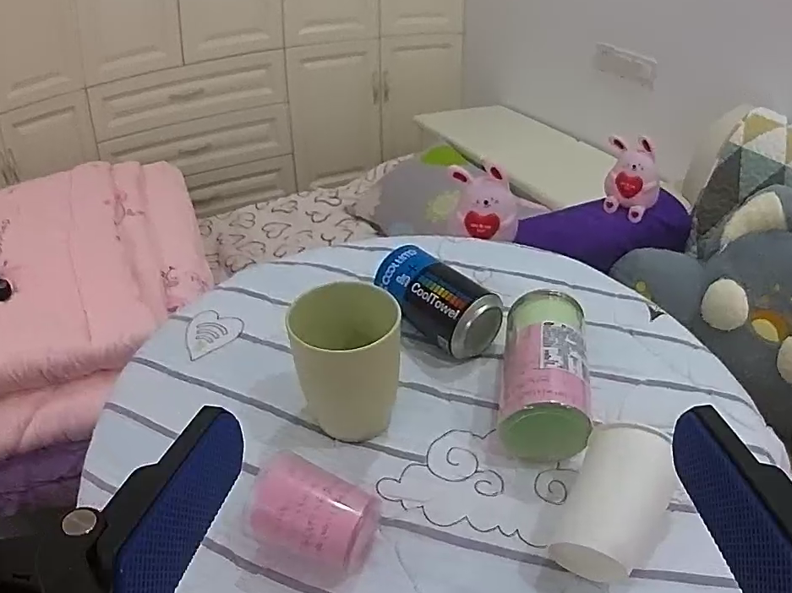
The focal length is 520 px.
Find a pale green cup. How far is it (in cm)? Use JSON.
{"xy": [341, 328], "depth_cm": 38.8}
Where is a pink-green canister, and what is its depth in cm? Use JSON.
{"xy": [548, 399], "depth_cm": 33.0}
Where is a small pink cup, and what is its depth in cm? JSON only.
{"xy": [308, 514], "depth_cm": 26.0}
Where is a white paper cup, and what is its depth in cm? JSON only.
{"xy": [614, 514], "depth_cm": 26.3}
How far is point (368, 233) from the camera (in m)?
1.484
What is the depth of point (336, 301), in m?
0.379
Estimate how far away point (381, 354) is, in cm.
33.0
